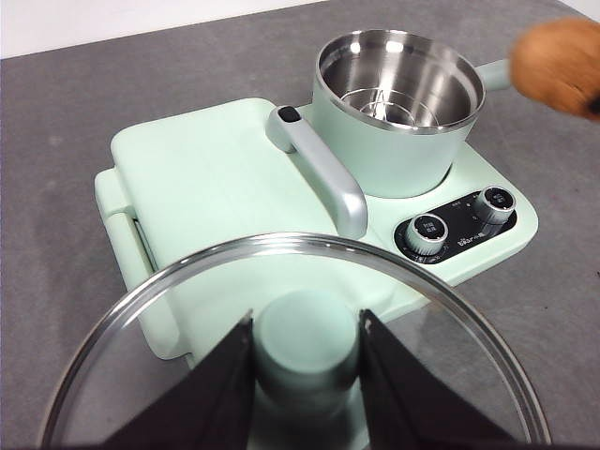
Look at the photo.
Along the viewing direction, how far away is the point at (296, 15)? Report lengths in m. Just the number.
0.732
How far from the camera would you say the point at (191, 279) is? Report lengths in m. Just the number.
0.183
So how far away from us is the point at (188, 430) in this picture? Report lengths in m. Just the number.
0.070
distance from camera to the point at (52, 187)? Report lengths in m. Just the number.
0.456
